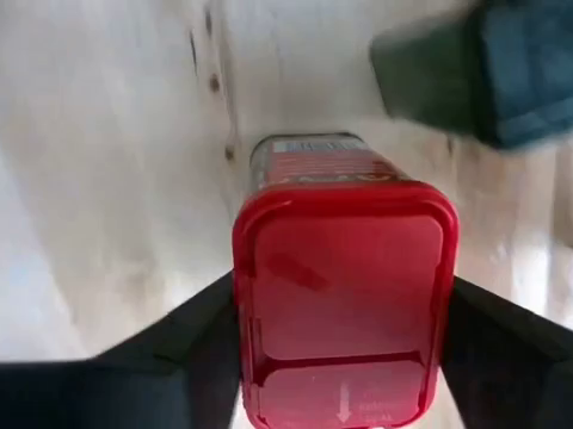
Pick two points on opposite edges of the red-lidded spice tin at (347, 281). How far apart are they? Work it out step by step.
Real size ≈ 4.6 cm
Opposite edges: (234, 281), (453, 281)
Size in the image = 453 - 234 = 219 px
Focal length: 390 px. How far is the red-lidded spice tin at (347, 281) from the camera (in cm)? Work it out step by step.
Distance from the camera = focal length × real size / size in the image = 390 × 4.6 / 219 = 8.2 cm
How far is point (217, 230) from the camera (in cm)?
16.4
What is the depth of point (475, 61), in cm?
7.2
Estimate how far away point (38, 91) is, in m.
0.141
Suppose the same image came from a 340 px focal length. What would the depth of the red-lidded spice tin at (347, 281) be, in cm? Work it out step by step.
Distance from the camera = focal length × real size / size in the image = 340 × 4.6 / 219 = 7.1 cm
